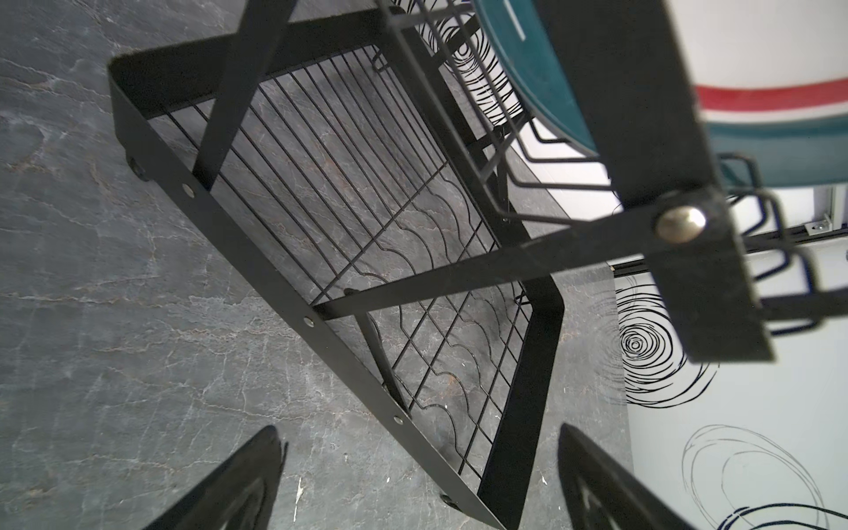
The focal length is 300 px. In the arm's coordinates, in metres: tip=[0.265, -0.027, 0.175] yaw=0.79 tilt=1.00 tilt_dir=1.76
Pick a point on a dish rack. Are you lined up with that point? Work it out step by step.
Dish rack: pixel (325, 137)
Going straight down, the gripper lands at: (262, 402)
Gap right in the image ≈ 0.024 m
Gap up in the image ≈ 0.223 m
Image right, in the arm's axes = (cos(yaw), sin(yaw)) = (cos(0.79), sin(0.79)) = (0.704, 0.710)
Image up, in the arm's axes = (-sin(yaw), cos(yaw)) = (-0.710, 0.704)
Move = gap right × image right + gap up × image up = 0.024 × (0.704, 0.710) + 0.223 × (-0.710, 0.704) = (-0.141, 0.174) m
New position = tip + move = (0.265, -0.027) + (-0.141, 0.174) = (0.124, 0.147) m
Distance to move = √((-0.141)² + 0.174²) = 0.224 m
Lined up (within 0.02 m)? 0.224 ≥ 0.02, so no
